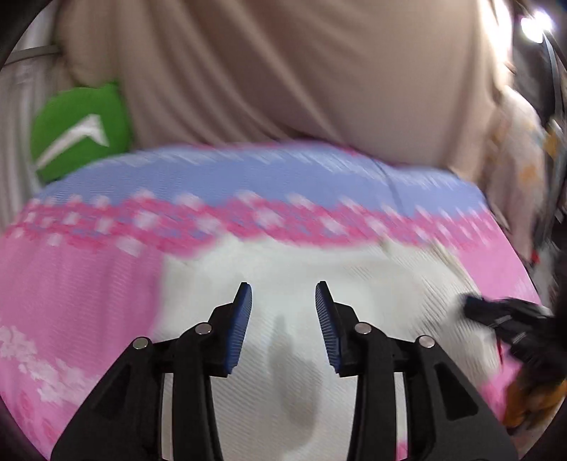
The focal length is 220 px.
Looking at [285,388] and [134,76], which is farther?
[134,76]

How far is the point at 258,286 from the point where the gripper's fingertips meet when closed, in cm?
11.7

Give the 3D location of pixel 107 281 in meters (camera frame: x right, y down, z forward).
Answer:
(-0.217, 0.063, 0.202)

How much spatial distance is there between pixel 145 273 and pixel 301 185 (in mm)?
308

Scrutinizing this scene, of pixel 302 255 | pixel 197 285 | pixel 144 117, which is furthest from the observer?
pixel 144 117

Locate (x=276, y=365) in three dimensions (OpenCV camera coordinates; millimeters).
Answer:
(-5, 127, 179)

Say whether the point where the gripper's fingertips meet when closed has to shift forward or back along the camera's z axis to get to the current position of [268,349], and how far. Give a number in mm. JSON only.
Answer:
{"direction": "forward", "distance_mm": 60}

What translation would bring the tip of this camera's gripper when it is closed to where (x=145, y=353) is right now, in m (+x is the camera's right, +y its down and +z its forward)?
(-0.049, 0.009, -0.072)

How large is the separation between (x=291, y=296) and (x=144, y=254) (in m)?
0.195

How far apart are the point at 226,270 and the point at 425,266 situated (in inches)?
10.85

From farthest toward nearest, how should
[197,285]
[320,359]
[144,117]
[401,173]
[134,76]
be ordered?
[401,173] > [144,117] > [134,76] > [197,285] > [320,359]

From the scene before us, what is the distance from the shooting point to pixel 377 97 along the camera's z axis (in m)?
0.427

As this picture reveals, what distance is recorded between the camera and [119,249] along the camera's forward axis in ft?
0.785

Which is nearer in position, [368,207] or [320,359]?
[320,359]

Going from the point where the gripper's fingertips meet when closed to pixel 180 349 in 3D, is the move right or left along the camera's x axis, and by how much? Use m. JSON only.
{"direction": "left", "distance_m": 0.036}

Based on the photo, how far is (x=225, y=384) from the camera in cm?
15.6

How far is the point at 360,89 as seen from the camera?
41.4 centimetres

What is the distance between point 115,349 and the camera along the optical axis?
5.84 inches

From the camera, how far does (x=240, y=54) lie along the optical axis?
1.168 ft

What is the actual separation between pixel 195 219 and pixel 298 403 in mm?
276

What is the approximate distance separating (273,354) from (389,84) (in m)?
0.591

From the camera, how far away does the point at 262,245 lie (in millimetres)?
292

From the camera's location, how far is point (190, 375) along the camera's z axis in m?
0.053

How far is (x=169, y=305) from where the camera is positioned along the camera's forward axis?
20.3 centimetres

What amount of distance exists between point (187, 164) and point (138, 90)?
0.919ft

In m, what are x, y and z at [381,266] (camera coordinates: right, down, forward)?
(0.135, 0.048, 0.272)

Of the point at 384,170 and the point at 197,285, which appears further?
the point at 384,170
